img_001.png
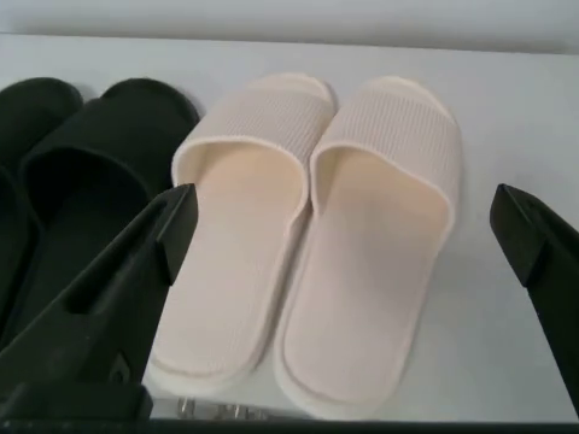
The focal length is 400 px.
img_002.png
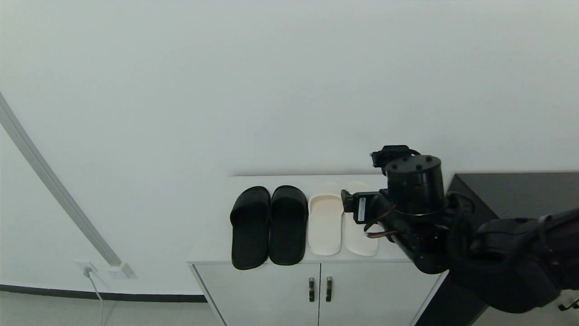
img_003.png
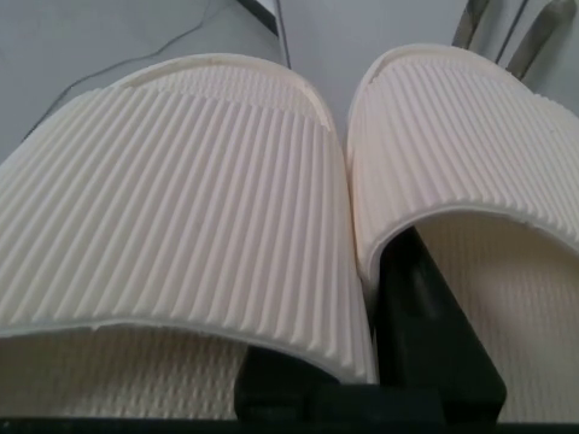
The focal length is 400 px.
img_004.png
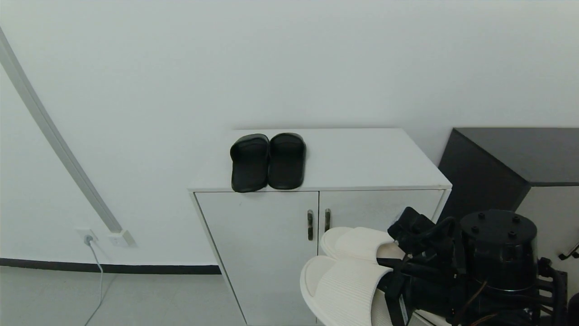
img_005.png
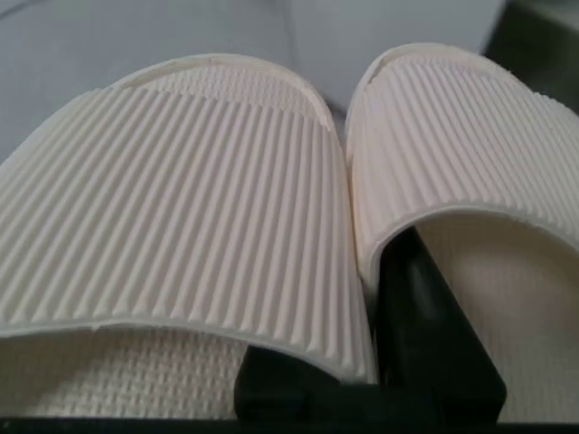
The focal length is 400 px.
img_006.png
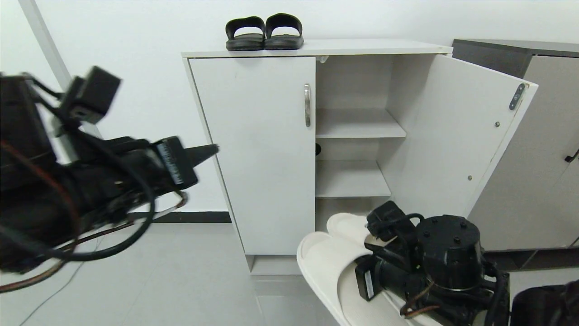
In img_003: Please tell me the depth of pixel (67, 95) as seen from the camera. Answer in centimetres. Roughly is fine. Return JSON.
{"estimate_cm": 129}
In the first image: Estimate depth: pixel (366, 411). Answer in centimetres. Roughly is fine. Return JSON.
{"estimate_cm": 23}
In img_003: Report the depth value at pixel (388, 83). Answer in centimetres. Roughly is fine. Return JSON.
{"estimate_cm": 13}
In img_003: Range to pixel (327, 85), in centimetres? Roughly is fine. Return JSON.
{"estimate_cm": 50}
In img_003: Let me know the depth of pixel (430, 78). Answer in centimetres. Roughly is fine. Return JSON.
{"estimate_cm": 13}
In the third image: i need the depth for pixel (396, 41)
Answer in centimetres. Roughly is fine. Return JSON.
{"estimate_cm": 34}
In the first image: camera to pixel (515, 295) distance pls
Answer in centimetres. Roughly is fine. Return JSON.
{"estimate_cm": 25}
